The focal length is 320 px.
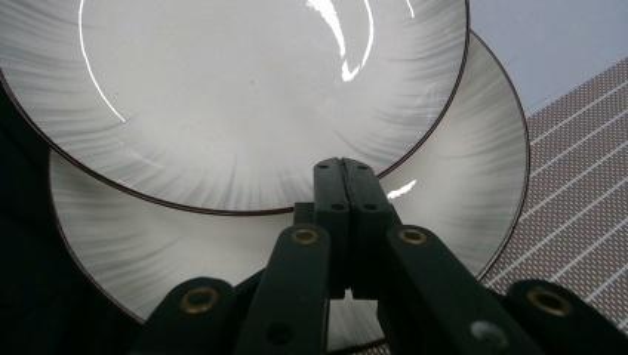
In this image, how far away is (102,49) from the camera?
175mm

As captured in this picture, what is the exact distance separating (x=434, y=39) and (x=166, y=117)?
0.147m

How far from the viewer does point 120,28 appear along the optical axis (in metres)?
0.181

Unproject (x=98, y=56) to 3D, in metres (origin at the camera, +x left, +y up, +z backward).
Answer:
(0.116, 0.065, -0.173)

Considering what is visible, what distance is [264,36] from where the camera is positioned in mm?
195

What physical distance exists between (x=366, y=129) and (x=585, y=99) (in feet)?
0.413

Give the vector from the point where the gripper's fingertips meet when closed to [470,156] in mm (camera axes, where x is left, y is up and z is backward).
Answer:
(-55, 15, -18)

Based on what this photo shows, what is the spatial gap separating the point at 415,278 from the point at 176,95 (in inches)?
6.44

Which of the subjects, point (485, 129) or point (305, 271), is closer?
point (305, 271)

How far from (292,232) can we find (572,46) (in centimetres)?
22.8

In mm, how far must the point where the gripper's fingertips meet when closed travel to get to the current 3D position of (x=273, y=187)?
53

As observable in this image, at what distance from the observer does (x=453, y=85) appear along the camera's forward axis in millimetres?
145

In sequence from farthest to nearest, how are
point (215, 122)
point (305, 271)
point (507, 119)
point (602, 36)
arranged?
1. point (602, 36)
2. point (215, 122)
3. point (507, 119)
4. point (305, 271)

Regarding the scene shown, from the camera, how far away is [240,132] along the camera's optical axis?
0.170 meters

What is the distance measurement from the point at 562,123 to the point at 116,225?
22.1cm

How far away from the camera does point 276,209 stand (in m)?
0.142

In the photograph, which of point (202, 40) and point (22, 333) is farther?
point (202, 40)

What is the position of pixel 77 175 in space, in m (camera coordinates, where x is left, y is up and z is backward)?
(0.099, 0.001, -0.135)

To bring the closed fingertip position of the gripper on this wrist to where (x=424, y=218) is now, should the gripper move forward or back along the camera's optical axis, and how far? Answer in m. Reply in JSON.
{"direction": "forward", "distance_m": 0.020}

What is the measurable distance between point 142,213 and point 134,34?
111mm

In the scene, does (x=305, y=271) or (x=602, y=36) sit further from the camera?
(x=602, y=36)

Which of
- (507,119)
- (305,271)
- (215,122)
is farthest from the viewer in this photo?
(215,122)

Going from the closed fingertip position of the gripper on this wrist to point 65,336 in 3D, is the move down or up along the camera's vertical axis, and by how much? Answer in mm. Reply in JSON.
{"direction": "down", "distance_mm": 56}

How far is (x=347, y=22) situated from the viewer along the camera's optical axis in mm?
196

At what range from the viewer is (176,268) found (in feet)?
0.408

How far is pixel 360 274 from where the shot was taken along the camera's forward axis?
81 millimetres

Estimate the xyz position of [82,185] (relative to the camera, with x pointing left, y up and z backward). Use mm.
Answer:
(96, -3, -133)
